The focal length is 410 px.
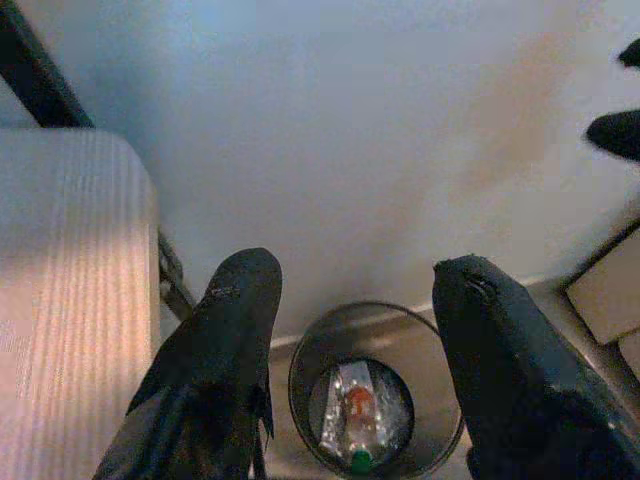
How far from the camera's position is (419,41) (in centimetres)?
29.8

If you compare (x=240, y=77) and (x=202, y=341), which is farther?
(x=240, y=77)

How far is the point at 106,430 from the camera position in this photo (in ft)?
0.483

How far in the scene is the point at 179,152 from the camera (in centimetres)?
32.4

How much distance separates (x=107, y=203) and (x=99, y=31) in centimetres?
10.9

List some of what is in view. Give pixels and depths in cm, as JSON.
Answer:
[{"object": "orange-labelled bottle", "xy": [358, 414], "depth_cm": 75.6}]

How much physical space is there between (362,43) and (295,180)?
146 mm

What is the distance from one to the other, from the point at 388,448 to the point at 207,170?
2.009ft

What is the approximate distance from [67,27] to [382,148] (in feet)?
0.852

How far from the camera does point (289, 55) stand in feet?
0.910

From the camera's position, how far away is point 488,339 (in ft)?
0.237

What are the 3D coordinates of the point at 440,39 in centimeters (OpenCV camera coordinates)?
(8.6, -15.3, 30.2)

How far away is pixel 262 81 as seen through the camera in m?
0.290

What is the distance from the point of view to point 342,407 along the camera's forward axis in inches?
30.03

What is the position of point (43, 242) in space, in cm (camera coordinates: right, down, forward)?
(-12.9, -0.1, 18.5)

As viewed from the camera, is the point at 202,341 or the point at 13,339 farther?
the point at 13,339

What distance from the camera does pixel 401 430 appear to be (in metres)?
0.743

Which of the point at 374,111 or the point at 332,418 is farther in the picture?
the point at 332,418
